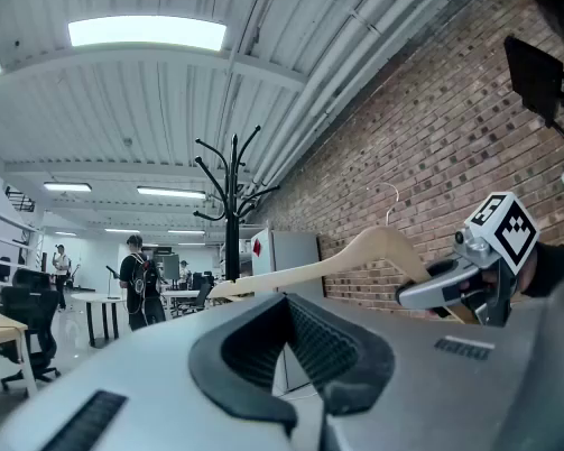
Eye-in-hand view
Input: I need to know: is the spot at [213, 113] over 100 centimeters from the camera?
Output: yep
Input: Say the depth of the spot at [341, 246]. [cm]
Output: About 150 centimeters from the camera.
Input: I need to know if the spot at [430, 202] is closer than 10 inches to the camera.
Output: nope
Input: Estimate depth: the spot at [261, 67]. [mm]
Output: It's roughly 1109 millimeters from the lens.
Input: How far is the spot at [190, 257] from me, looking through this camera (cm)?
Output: Roughly 467 centimeters from the viewpoint.
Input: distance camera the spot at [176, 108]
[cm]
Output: The spot at [176, 108] sits about 151 centimeters away.
